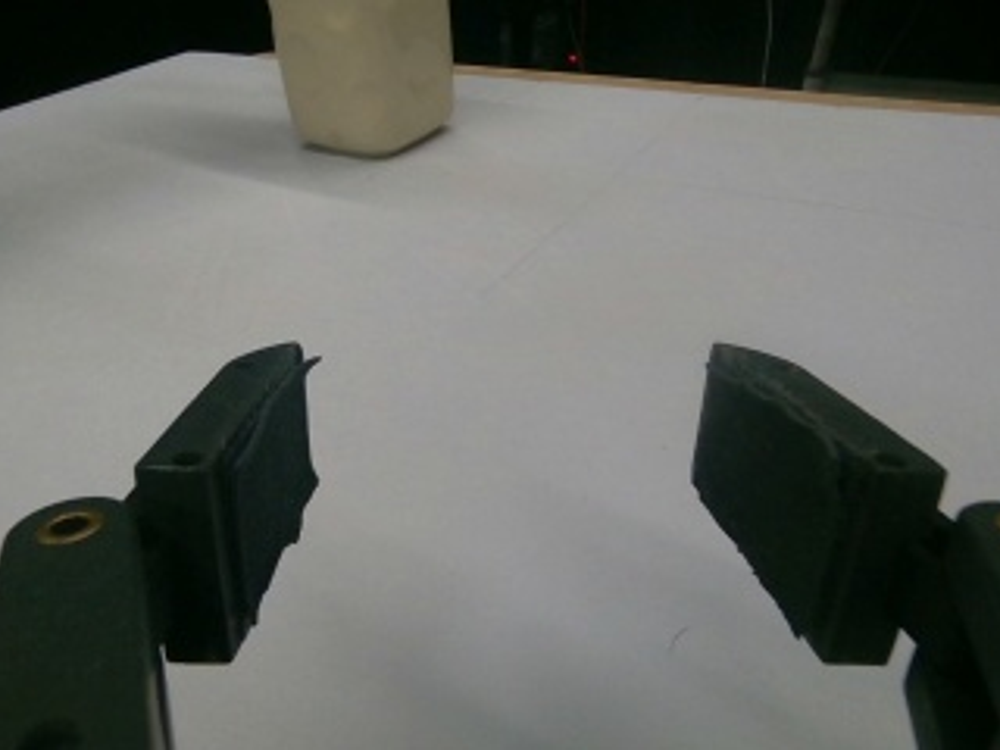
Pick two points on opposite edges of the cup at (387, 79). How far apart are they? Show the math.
Physical span ~ 9.5 cm
Opposite edges: (282, 79), (451, 79)
Apparent span = 451 - 282 = 169 px
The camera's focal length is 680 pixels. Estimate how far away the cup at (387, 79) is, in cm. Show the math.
Depth = focal length * physical span / apparent span = 680 * 9.5 / 169 = 38.2 cm
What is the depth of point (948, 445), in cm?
17.8
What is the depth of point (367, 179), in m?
0.36
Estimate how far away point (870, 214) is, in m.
0.29
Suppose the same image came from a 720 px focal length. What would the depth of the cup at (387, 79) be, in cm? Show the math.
Depth = focal length * physical span / apparent span = 720 * 9.5 / 169 = 40.5 cm
